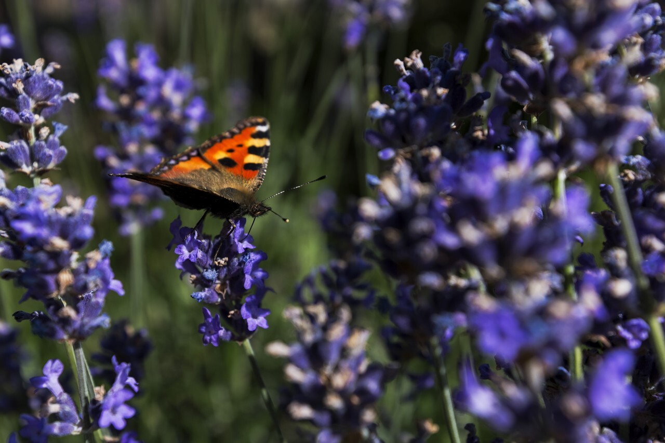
| the spot at x=542, y=45-to-sunlit lavender sprig at x=143, y=125 depth gap | 9.1 centimeters. |
| distance between the sunlit lavender sprig at x=143, y=125 and the spot at x=662, y=232 | 14.5 centimeters. |
| the spot at x=662, y=232 camera depth | 14.9 centimeters. |
| the spot at x=491, y=237 depth estimate | 13.5 centimeters. |
| camera depth of the spot at x=483, y=198 | 13.3 centimeters. |
